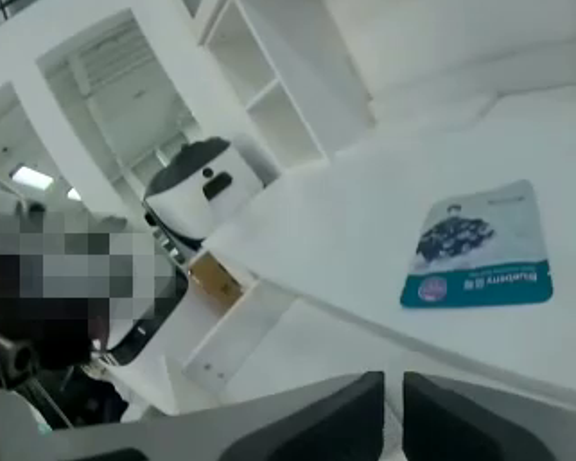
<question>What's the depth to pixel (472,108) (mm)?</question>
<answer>428 mm</answer>
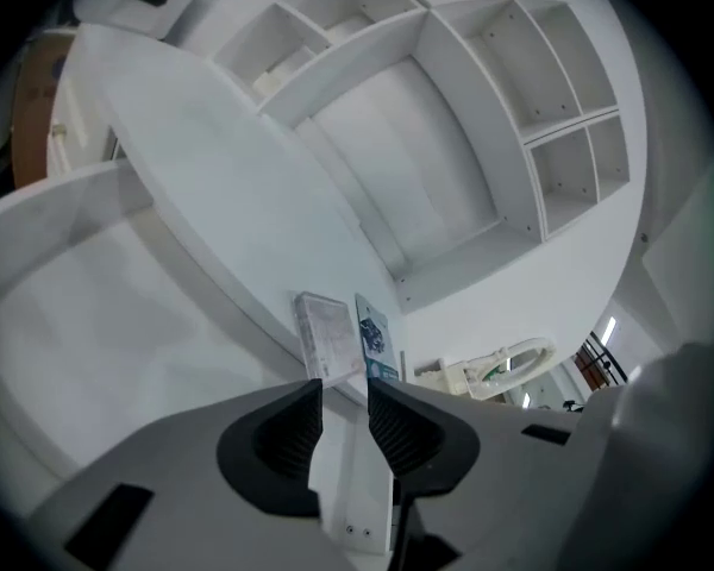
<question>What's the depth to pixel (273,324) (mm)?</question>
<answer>130 mm</answer>
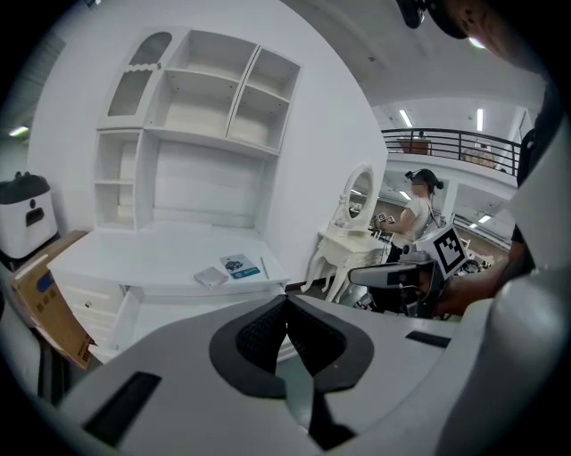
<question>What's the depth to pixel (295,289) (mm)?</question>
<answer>1522 mm</answer>
